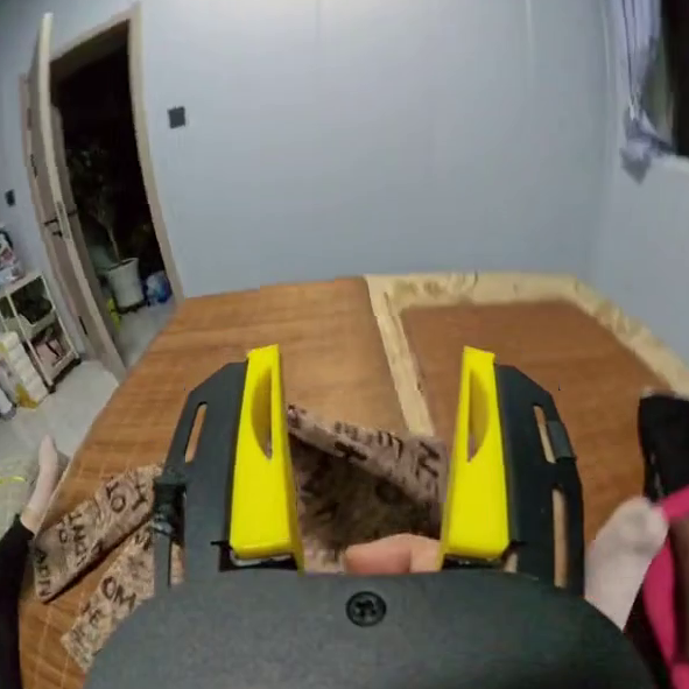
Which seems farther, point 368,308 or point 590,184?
point 590,184

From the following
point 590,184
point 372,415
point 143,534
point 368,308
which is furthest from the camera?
point 590,184

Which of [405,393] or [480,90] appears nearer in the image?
[405,393]

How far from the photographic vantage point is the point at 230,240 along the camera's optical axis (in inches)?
72.47

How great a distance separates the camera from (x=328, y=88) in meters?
1.367

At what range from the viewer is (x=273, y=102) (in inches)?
55.86

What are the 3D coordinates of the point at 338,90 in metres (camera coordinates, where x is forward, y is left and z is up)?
(1.370, 0.057, 1.261)

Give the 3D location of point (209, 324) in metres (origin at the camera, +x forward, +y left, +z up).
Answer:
(1.081, 0.463, 0.071)

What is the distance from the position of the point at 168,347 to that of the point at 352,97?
142.1cm

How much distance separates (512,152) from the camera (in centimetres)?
143.4

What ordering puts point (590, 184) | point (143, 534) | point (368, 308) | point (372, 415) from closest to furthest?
point (143, 534)
point (372, 415)
point (368, 308)
point (590, 184)

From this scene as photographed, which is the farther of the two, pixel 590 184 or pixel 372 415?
pixel 590 184

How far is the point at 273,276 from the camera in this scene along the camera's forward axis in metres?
1.929

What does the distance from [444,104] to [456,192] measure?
1.550 ft

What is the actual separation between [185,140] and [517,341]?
6.269ft

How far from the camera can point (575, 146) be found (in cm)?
135.4

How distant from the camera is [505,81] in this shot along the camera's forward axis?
1253 millimetres

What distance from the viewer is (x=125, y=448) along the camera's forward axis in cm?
61.9

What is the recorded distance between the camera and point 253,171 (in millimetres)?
1623

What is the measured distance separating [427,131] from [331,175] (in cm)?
54.0

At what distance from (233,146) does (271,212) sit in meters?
0.426

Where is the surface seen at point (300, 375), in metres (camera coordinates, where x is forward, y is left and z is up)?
(0.783, 0.107, -0.074)

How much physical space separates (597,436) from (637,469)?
0.346ft
